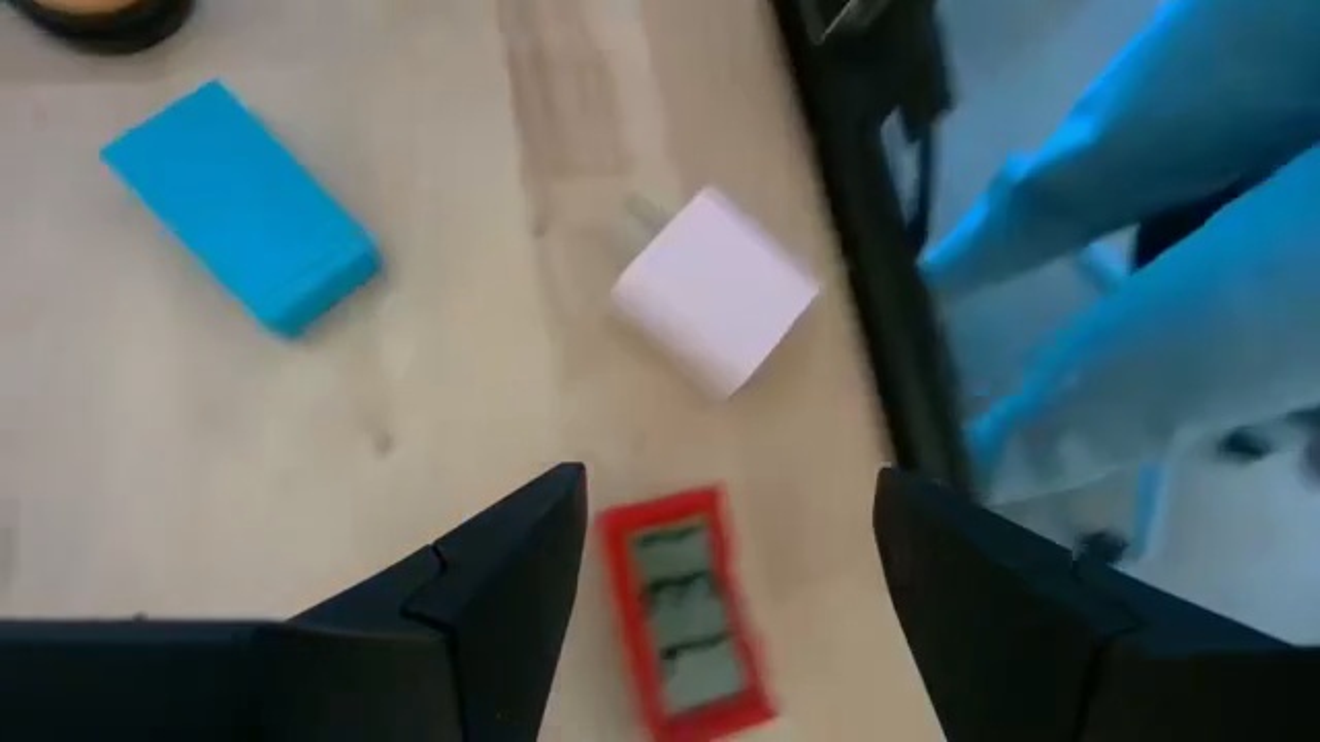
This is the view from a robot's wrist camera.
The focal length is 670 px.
**Question:** From the camera's angle, does the pale pink block at pixel 710,289 head right if it's pushed away from the teal block at pixel 244,203?
1. no 2. yes
**Answer:** 2.

**Question:** If the wrist camera rolled 180 degrees about its lens axis, on which side of the pale pink block at pixel 710,289 would the teal block at pixel 244,203 appear, right or left?
1. right 2. left
**Answer:** 1.

